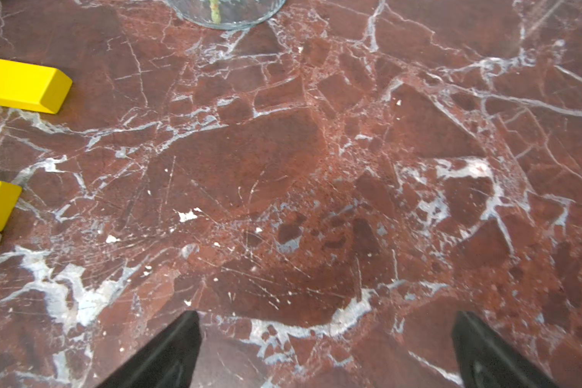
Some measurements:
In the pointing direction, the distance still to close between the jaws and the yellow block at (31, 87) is thirteen centimetres.
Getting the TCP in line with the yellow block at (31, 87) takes twenty-two centimetres left and six centimetres up.
